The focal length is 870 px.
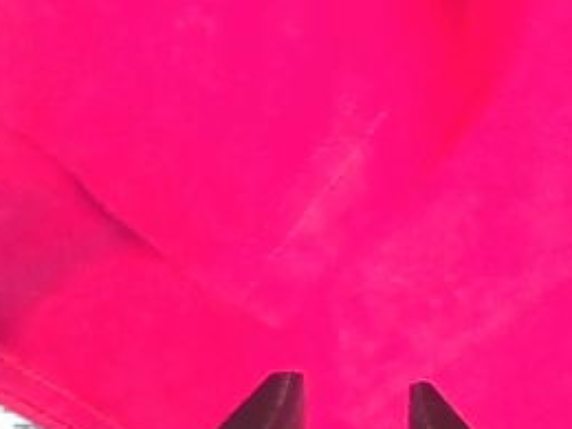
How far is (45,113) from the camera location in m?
0.176

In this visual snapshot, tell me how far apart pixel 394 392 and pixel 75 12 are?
0.126m

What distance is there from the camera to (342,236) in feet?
0.679

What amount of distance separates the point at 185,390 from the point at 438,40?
10.3 centimetres

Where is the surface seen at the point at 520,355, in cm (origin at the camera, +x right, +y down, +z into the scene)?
(6.6, 4.0, 23.8)

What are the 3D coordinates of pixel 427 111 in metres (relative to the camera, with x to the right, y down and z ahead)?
(0.033, -0.023, 0.199)

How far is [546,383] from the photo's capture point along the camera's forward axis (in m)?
0.245

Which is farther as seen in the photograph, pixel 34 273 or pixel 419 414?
pixel 34 273

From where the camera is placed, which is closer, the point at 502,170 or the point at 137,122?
the point at 137,122

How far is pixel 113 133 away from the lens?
181 mm

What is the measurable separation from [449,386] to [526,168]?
6.5cm

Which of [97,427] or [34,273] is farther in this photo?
[97,427]

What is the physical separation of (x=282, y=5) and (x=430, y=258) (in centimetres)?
7.5

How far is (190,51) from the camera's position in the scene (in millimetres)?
179

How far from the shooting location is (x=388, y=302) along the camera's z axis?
21.9cm

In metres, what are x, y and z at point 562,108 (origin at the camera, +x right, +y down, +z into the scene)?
(0.067, -0.025, 0.207)

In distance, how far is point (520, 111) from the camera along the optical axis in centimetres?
20.4

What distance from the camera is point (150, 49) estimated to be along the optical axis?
0.578ft

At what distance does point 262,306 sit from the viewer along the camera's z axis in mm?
209

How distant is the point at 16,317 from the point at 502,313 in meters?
0.123

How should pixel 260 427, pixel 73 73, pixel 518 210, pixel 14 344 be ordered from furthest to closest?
pixel 518 210, pixel 14 344, pixel 73 73, pixel 260 427

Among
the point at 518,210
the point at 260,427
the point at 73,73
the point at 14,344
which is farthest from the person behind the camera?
the point at 518,210

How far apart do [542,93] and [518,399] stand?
93 mm
